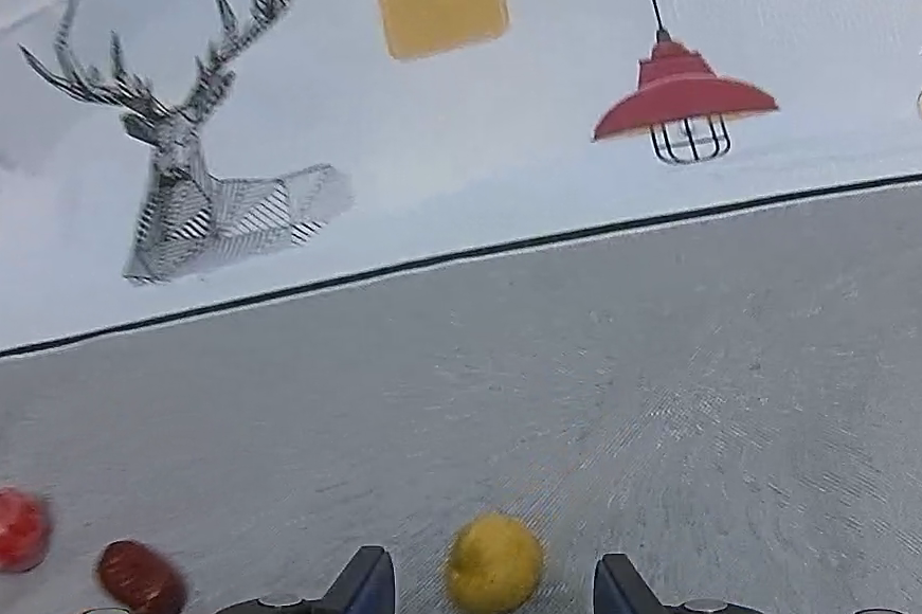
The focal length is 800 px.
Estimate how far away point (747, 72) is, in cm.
32.0
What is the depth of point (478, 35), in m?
0.347
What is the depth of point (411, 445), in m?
0.253
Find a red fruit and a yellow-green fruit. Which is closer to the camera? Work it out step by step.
Red fruit: pixel (11, 522), depth: about 24.9 cm
Yellow-green fruit: pixel (492, 574), depth: about 19.9 cm
Comparison: 19.9 < 24.9
Answer: yellow-green fruit
